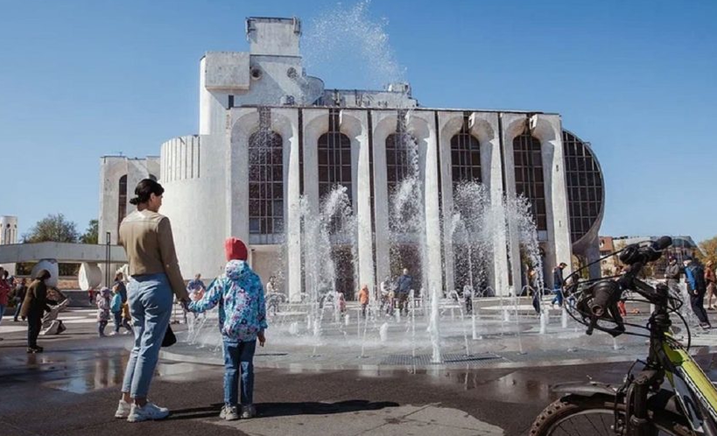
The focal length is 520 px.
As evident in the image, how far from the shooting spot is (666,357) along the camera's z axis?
2.27 meters

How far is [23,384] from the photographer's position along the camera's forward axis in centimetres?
629

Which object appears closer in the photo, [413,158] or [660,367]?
[660,367]

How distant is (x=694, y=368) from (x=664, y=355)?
0.39 feet

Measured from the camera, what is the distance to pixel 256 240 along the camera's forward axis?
39048 mm

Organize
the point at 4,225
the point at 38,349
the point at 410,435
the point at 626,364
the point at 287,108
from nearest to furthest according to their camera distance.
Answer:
1. the point at 410,435
2. the point at 626,364
3. the point at 38,349
4. the point at 287,108
5. the point at 4,225

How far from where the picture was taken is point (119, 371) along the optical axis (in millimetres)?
7239

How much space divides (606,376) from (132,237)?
511 centimetres

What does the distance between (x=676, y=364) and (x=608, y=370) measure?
14.6 feet

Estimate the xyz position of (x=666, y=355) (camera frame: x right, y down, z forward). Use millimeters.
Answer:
(1337, 594, 2275)

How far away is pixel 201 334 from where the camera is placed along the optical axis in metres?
12.5

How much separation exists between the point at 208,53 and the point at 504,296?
101 ft

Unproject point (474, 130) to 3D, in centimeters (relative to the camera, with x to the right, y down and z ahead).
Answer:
(922, -703, 4192)

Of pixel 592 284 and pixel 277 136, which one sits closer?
pixel 592 284

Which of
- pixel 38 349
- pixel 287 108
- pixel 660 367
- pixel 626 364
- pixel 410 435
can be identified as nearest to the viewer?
pixel 660 367

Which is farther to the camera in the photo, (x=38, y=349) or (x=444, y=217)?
(x=444, y=217)

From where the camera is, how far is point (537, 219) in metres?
42.2

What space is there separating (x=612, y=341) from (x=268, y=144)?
1316 inches

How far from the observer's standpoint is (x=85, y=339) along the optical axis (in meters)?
12.6

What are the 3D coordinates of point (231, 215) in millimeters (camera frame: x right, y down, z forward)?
(-9240, -165, 38213)

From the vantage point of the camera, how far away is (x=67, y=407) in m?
4.98

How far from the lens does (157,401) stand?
5121mm

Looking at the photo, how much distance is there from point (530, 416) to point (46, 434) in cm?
380
